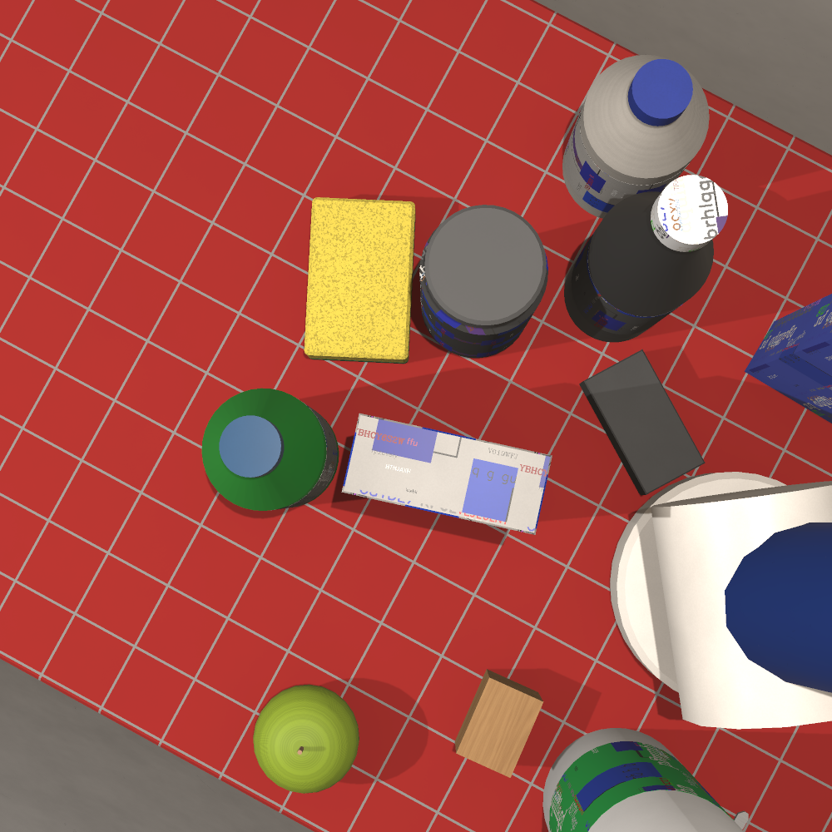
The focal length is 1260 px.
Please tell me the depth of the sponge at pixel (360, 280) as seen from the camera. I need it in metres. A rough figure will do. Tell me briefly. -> The camera is 0.74 m from the sponge at pixel (360, 280).
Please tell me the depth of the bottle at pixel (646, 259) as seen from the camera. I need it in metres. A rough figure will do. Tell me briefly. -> The camera is 0.59 m from the bottle at pixel (646, 259).
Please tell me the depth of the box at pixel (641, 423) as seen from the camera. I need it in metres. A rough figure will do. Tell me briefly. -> The camera is 0.74 m from the box at pixel (641, 423).
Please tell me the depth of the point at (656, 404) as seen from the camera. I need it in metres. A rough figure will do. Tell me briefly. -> The camera is 0.74 m from the point at (656, 404).
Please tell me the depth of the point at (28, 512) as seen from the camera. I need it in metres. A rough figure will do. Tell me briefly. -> The camera is 0.76 m from the point at (28, 512).
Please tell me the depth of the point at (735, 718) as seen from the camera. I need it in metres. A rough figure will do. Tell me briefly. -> The camera is 0.62 m from the point at (735, 718).
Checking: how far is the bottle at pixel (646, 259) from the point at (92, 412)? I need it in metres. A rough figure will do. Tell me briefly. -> 0.36 m or so.
